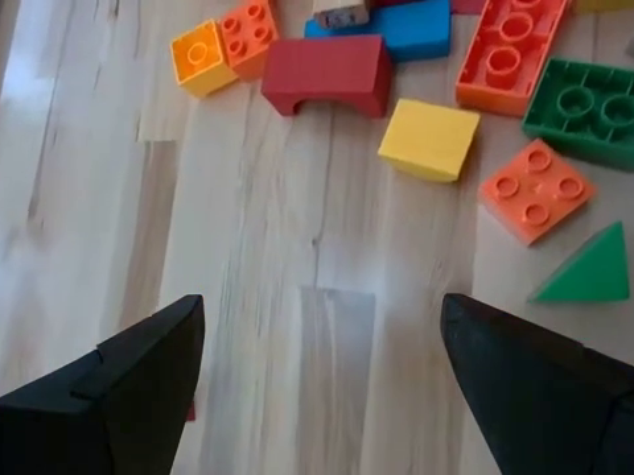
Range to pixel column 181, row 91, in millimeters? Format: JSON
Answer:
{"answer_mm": 275}
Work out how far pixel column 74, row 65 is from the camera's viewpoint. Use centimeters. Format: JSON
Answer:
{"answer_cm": 31.2}
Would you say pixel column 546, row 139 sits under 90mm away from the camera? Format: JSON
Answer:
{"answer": false}
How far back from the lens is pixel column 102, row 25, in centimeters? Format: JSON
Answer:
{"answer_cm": 31.0}
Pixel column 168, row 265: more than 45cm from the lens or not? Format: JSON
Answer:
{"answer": false}
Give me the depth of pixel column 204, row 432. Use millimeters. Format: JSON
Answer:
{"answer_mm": 231}
